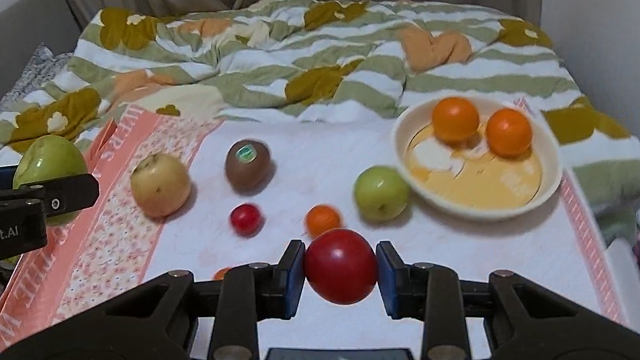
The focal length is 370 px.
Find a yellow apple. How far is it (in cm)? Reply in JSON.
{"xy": [160, 185], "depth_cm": 36.2}
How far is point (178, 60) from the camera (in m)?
1.01
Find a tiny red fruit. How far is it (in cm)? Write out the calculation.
Position in the image: (246, 219)
Opposite edges: (231, 228), (262, 212)
Apparent span = √((262 − 231)² + (228 − 212)²) = 35 px
Real span ≈ 3.5 cm
Depth = focal length × real span ÷ apparent span = 370 × 3.5 ÷ 35 = 37.0 cm
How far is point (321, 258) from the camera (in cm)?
12.8
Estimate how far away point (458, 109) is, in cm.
40.9
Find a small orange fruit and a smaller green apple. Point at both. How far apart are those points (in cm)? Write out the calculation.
Small orange fruit: pixel (323, 219), depth ≈ 33.8 cm
Smaller green apple: pixel (381, 193), depth ≈ 34.0 cm
Offset across the image ≈ 5.9 cm
Depth offset = 34.0 − 33.8 = 0.2 cm
Total distance = √(offset across the image² + depth offset²) = √(5.9² + 0.2²) = 5.9 cm
